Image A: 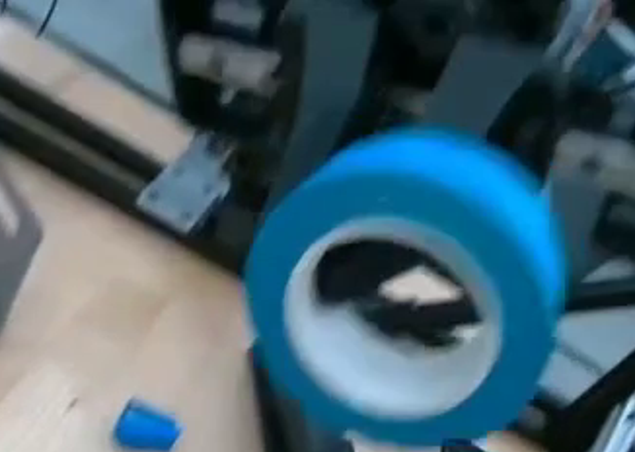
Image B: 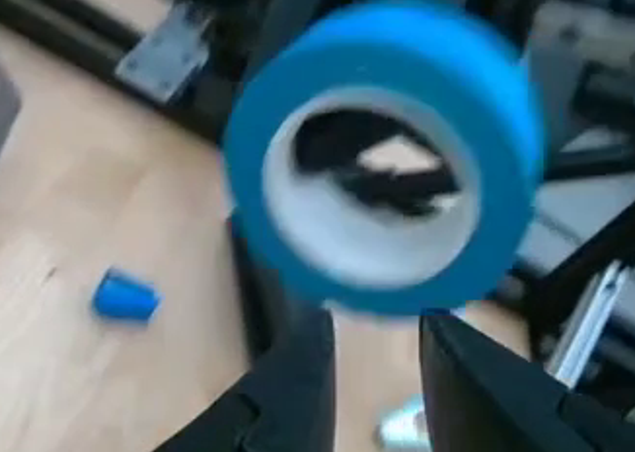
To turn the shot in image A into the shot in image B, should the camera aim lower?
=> Yes.
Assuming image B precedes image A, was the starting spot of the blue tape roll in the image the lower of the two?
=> No.
